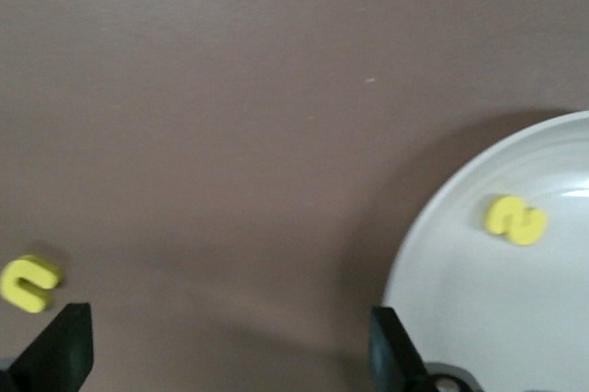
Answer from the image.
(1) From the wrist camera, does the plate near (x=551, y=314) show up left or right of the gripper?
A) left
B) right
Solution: B
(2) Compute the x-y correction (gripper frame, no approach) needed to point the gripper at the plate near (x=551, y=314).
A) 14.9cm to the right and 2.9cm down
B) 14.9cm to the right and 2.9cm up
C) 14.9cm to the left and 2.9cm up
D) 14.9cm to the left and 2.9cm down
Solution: A
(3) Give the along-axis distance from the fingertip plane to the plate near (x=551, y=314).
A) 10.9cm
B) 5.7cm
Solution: B
